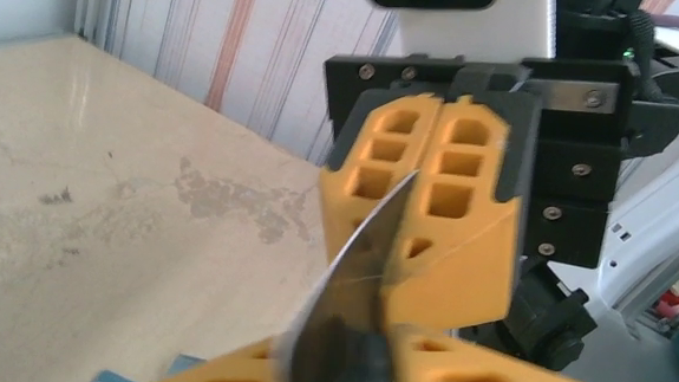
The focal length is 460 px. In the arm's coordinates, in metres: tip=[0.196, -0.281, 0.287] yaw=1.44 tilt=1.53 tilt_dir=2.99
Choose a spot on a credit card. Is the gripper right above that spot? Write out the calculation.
Credit card: at (346, 304)
Going straight down, the gripper lands at: (347, 344)
Gap right in the image ≈ -0.004 m
Gap up in the image ≈ 0.000 m
Image right, in the arm's axes = (cos(yaw), sin(yaw)) = (cos(1.44), sin(1.44)) = (0.130, 0.991)
Image up, in the arm's axes = (-sin(yaw), cos(yaw)) = (-0.991, 0.130)
Move = gap right * image right + gap up * image up = -0.004 * (0.130, 0.991) + 0.000 * (-0.991, 0.130) = (-0.001, -0.004) m
New position = tip + move = (0.196, -0.281) + (-0.001, -0.004) = (0.195, -0.285) m
Length of the move = sqrt((-0.001)^2 + (-0.004)^2) = 0.004 m
Lined up (within 0.02 m)? 0.004 < 0.02, so yes
